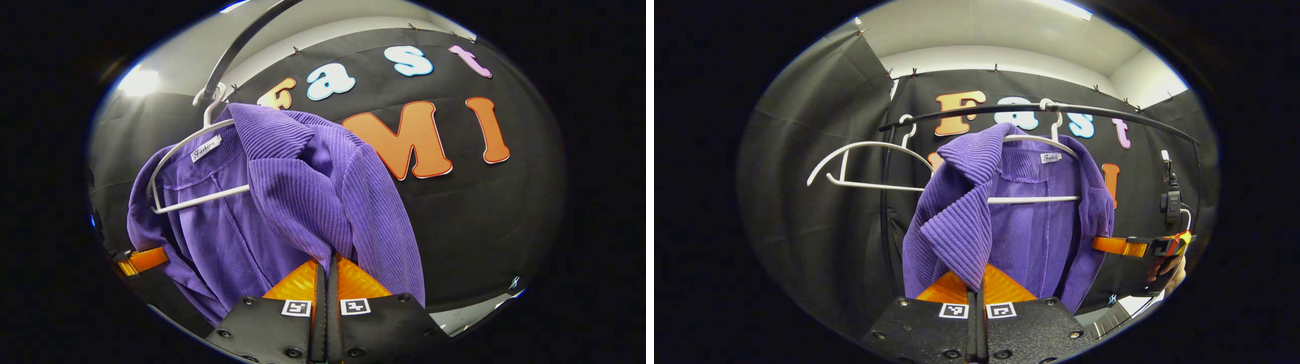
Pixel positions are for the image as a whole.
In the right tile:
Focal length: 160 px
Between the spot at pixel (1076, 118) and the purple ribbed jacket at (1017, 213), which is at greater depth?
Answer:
The spot at pixel (1076, 118) is farther.
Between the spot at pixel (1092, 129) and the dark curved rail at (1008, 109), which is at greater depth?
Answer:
The spot at pixel (1092, 129) is farther.
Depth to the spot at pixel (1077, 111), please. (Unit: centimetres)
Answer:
Roughly 21.3 cm.
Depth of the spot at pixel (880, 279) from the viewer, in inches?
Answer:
Around 22.5 in.
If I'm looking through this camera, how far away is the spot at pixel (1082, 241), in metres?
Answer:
I'd estimate 0.229 m.
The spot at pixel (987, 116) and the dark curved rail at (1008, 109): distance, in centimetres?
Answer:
I'd say 60.9 cm.
